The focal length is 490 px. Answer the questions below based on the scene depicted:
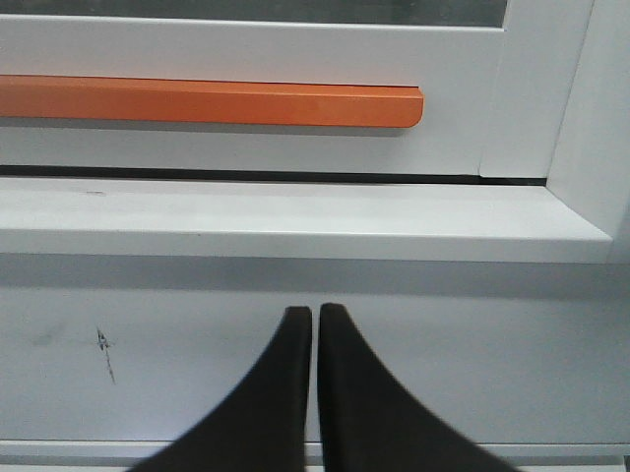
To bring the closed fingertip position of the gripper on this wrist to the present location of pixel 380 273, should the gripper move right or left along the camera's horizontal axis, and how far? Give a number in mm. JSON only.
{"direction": "right", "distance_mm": 42}

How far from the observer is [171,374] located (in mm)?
368

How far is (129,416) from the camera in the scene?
1.270 ft

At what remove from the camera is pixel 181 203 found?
32.5 centimetres

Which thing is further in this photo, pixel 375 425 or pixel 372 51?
pixel 372 51

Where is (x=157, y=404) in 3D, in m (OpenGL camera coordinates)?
(-0.126, -0.145, -0.382)

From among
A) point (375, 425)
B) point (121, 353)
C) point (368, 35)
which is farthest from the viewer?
point (121, 353)

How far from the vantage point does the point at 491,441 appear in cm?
41.7

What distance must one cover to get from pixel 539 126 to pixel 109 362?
1.154 feet

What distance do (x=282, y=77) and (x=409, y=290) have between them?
17.1cm

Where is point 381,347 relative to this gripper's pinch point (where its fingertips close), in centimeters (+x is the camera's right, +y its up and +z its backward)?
(4.7, -6.5, -24.2)

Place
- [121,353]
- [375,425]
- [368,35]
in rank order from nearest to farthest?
[375,425] → [368,35] → [121,353]

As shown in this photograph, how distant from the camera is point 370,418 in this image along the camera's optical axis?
70 millimetres

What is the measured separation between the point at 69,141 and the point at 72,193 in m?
0.041

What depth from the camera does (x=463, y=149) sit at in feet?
1.143

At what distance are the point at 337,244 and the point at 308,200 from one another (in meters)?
0.042

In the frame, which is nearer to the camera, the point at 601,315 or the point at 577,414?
the point at 601,315

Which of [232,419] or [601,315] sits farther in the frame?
[601,315]

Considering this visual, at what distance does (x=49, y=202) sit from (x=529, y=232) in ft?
1.008

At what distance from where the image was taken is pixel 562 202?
340mm

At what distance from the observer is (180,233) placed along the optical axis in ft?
0.997

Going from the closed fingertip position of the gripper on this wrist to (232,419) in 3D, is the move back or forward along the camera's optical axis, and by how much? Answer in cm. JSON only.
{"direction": "back", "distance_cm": 5.0}

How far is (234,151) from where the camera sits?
0.348m

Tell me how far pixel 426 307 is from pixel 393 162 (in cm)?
10.7

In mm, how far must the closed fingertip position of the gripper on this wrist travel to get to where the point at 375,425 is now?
53

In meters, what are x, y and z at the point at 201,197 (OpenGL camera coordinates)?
(-0.080, 0.016, -0.331)

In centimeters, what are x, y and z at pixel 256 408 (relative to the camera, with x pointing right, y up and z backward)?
(-0.9, -2.8, -7.3)
